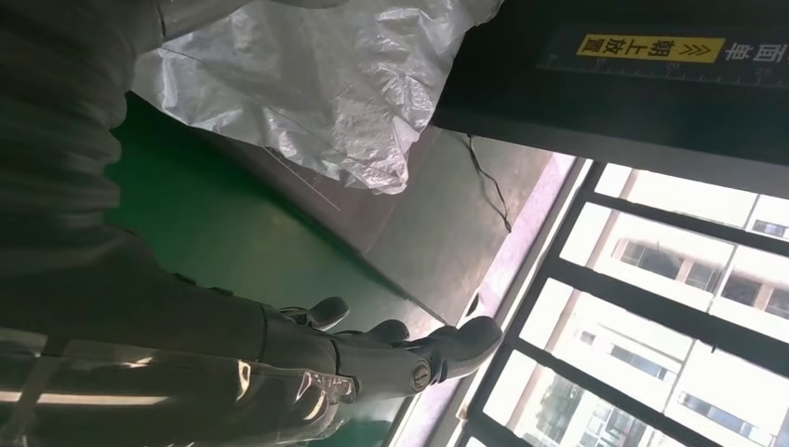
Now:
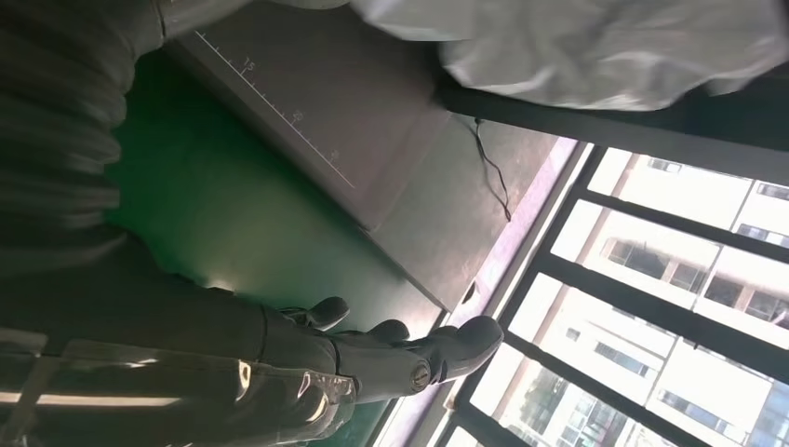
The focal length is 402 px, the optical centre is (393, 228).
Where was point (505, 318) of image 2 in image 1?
[516, 324]
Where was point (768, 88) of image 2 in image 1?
[753, 100]
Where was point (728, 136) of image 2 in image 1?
[715, 150]
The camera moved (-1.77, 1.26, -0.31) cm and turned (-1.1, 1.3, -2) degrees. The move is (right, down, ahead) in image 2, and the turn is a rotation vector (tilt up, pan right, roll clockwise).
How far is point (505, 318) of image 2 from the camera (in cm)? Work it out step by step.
Match in image 1: (516, 324)
Lens distortion: small
With the camera's turn undone = (516, 324) rotated by (1.1, -1.3, 2) degrees = (502, 319)
Shift in x = 502 - 505 = -3 px, too small to triangulate
Depth by eye: about 256.9 cm
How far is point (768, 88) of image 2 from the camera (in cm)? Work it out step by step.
Match in image 1: (753, 100)
Lens distortion: small
With the camera's turn undone = (753, 100) rotated by (1.1, -1.3, 2) degrees = (743, 106)
Shift in x = 743 - 768 = -25 px
Pixels from centre = 743 - 393 = 350 px
Depth = (focal length * move right - pixels from centre * move ahead) / shift = (402 * (-1.77) - 350 * (-0.31)) / (-25) = (-711.54 - (-108.5)) / (-25) = -603.04 / (-25) = 24.1 cm
